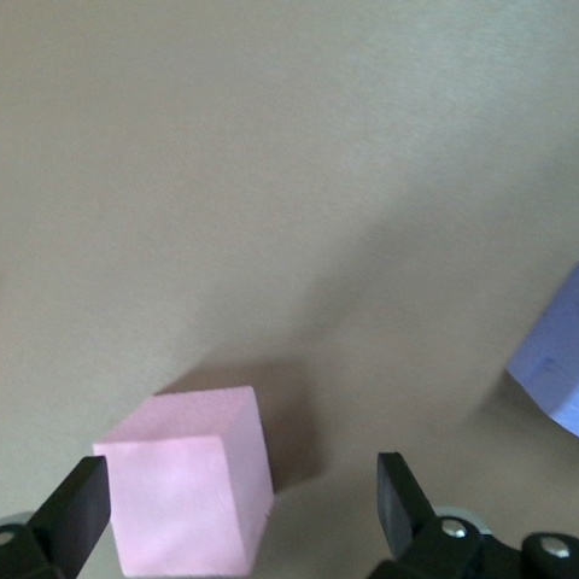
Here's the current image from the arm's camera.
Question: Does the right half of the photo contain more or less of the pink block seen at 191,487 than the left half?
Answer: less

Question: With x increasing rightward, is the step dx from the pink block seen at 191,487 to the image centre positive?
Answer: yes

